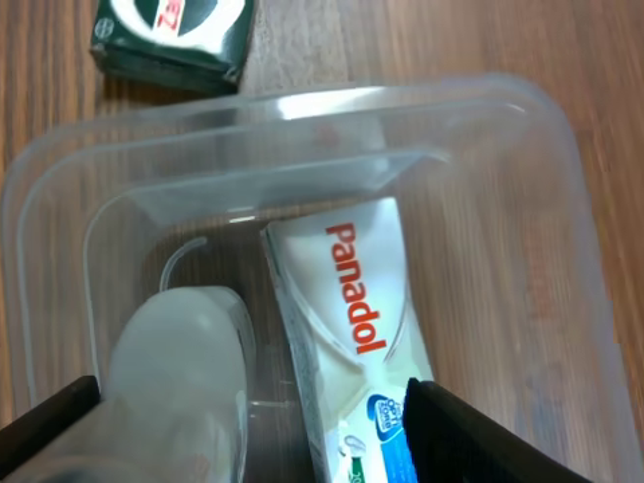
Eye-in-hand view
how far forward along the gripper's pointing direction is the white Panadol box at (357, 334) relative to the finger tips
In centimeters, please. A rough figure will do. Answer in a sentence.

In the pointing direction, the distance still to close between the jaws and the white Panadol box at (357, 334) is 6cm.

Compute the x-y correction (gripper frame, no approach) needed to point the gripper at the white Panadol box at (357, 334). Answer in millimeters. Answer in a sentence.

Aligning the claw with the white Panadol box at (357, 334) in the gripper frame takes 33mm to the right and 26mm down.

